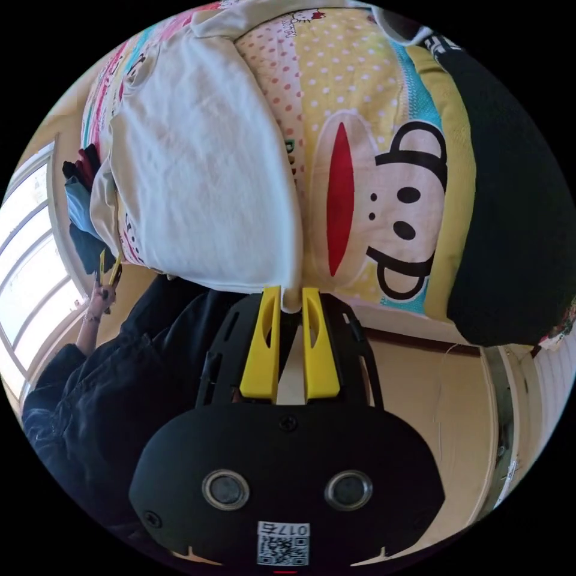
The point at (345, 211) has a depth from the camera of 14.3 cm.
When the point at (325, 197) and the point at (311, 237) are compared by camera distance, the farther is the point at (311, 237).
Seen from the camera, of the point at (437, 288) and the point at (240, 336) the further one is the point at (437, 288).
